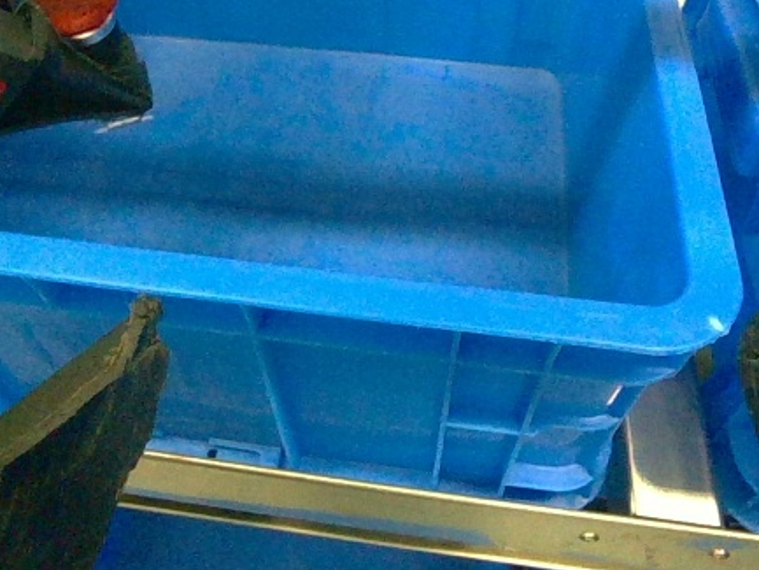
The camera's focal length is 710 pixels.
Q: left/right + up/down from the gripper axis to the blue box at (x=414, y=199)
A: 0.2 cm to the right, 16.0 cm down.
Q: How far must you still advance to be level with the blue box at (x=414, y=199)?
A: ~30.2 cm.
